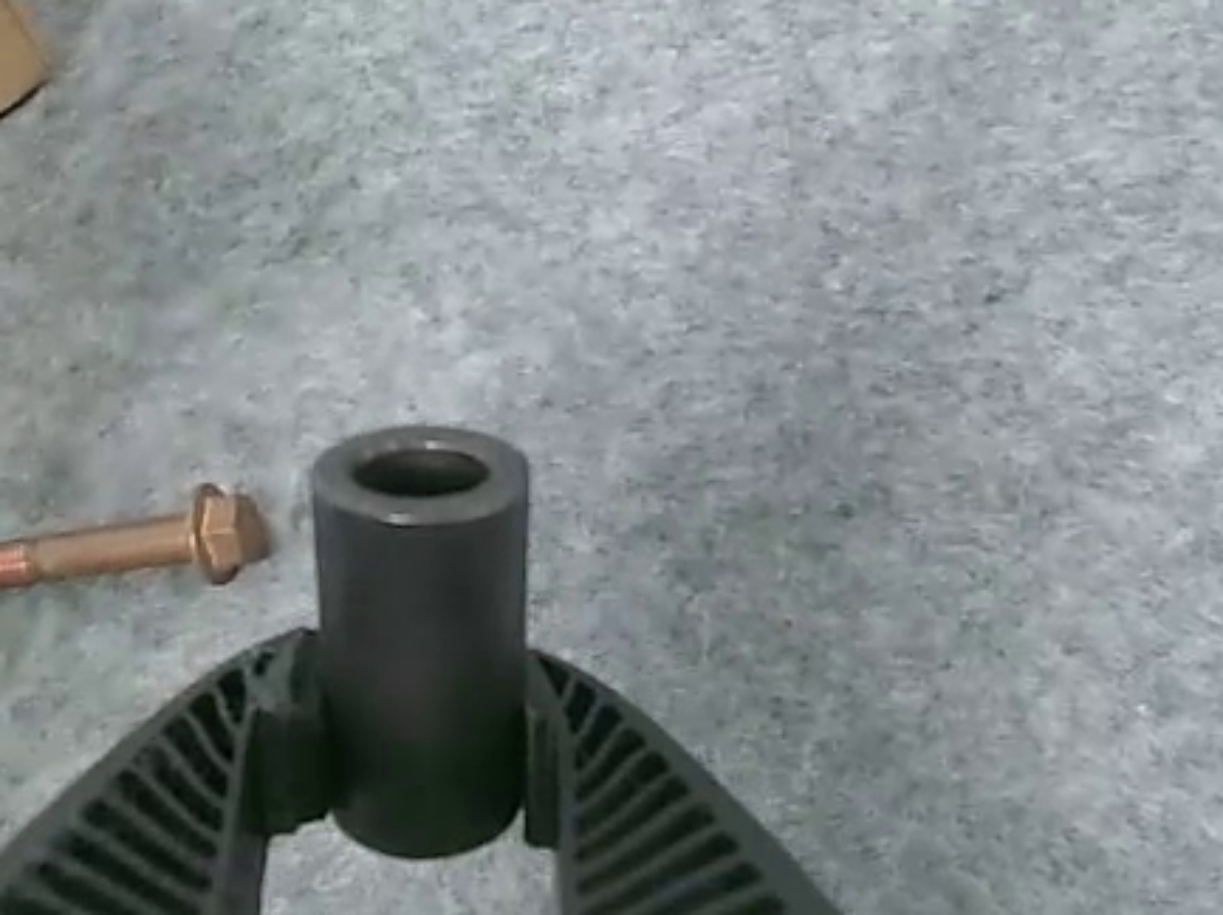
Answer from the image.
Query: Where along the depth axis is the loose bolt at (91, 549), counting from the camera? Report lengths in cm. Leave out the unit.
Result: 26.0
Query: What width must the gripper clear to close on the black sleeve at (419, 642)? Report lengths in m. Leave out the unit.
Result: 0.019
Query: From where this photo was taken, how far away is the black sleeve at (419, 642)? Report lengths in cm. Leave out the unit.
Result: 11.2
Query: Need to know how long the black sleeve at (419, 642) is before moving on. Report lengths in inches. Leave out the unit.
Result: 1.6
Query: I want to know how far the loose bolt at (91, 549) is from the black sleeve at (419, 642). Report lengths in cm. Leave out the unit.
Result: 16.6
